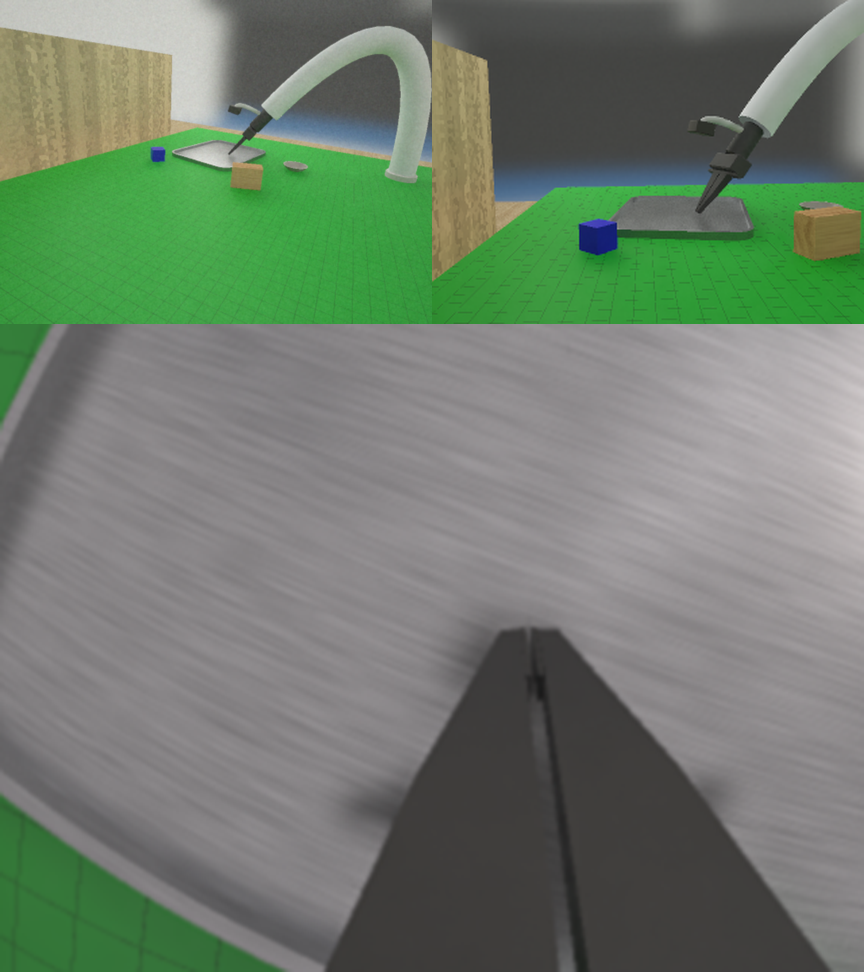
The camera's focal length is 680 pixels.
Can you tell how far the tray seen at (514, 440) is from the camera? About 15 centimetres
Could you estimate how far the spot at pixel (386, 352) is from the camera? About 16 centimetres
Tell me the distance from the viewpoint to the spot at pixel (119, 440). About 17 centimetres
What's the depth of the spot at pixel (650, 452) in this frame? About 15 centimetres
